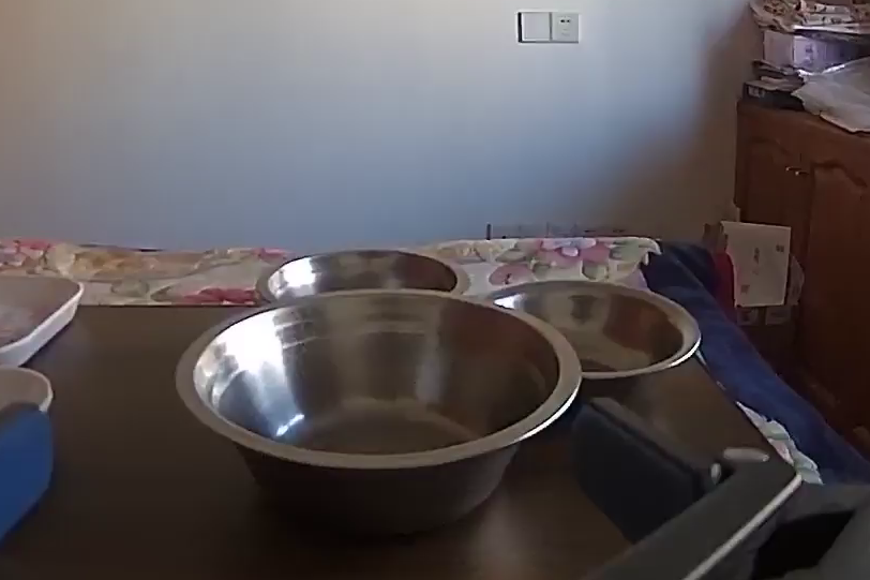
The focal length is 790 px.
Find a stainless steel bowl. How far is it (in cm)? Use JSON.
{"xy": [345, 261], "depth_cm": 52.5}
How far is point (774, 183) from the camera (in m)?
1.882
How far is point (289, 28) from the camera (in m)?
2.165
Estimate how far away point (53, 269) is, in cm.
149.2
